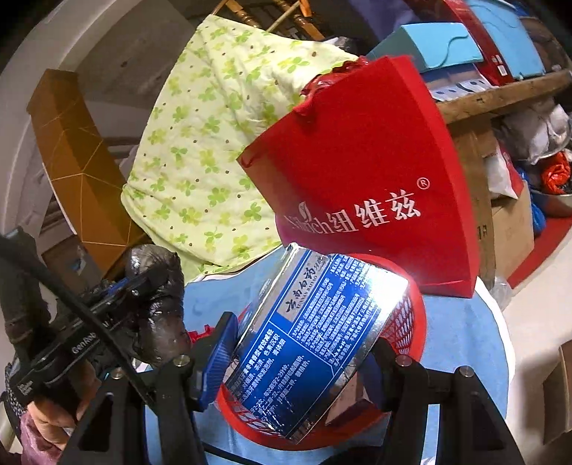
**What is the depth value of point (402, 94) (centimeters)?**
It's about 16.1 cm away.

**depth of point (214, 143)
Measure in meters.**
Depth: 1.111 m.

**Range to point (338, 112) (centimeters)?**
Estimated at 20.3 cm.

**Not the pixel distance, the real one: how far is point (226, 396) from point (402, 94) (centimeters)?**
Close to 34.2 cm.

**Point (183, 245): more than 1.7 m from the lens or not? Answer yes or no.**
No.

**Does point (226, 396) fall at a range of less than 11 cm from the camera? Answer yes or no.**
No.

